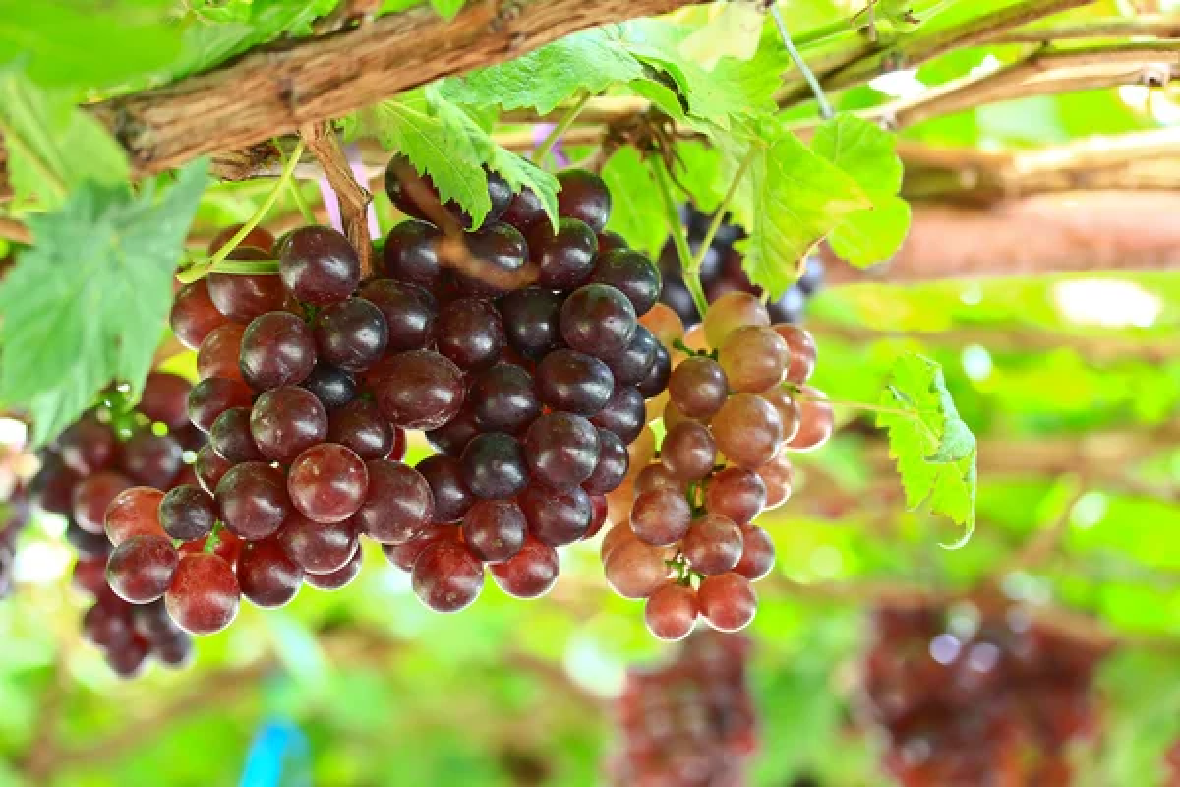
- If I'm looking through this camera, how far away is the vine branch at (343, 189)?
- approx. 55 cm
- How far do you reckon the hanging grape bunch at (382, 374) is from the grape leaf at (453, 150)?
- approx. 6 cm
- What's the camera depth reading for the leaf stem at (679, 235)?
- approx. 67 cm
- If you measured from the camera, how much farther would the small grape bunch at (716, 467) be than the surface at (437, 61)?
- approx. 11 cm
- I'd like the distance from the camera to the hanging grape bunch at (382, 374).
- approx. 53 cm
